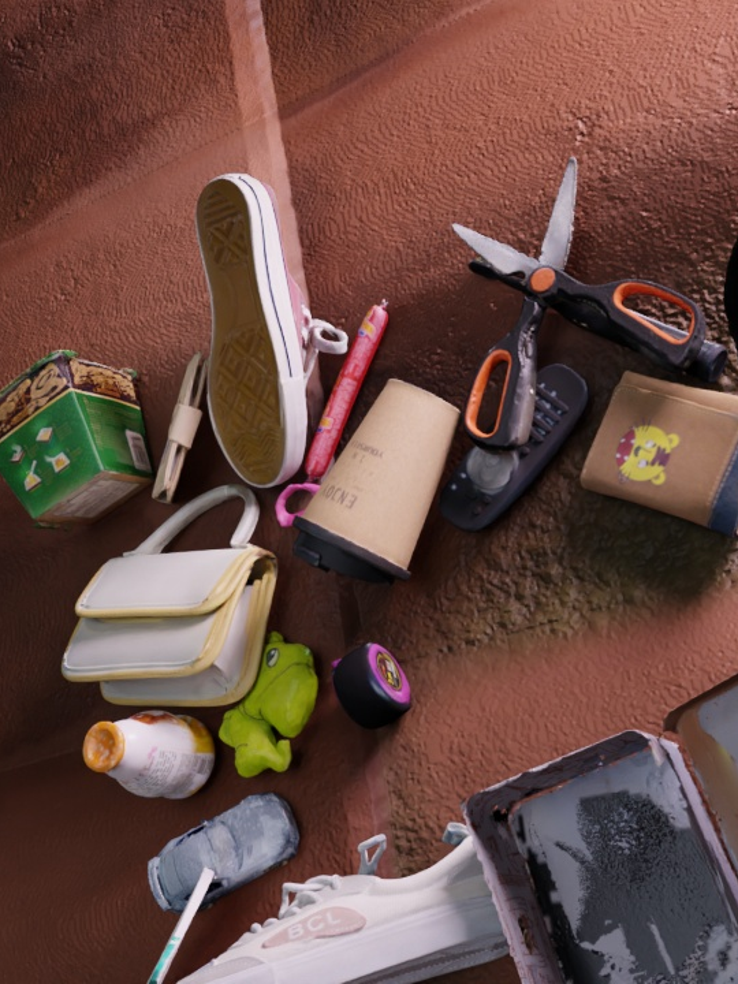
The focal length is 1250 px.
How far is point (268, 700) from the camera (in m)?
0.91
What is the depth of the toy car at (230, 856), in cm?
91.2
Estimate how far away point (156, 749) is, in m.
0.89
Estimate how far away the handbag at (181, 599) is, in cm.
97.3
